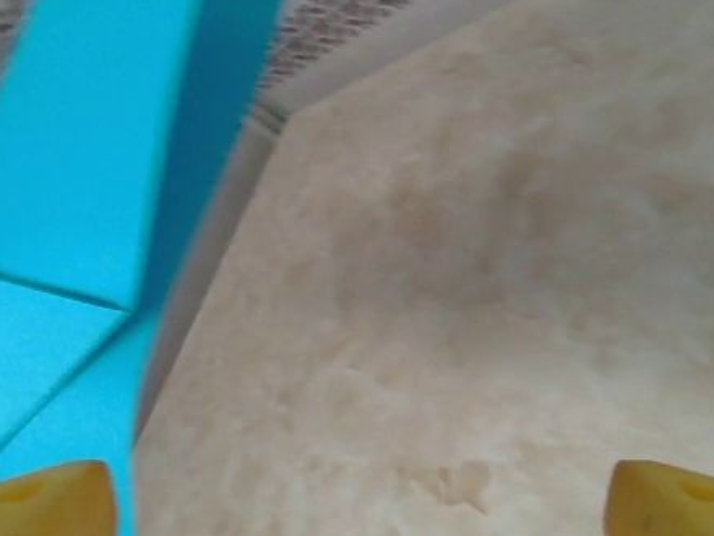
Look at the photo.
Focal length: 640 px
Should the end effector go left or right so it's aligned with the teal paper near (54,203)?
left
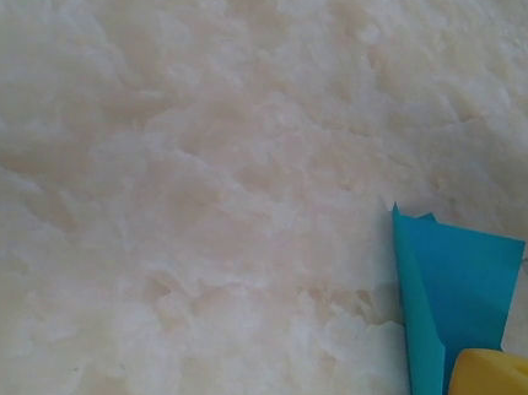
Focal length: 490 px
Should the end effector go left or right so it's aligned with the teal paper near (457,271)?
right
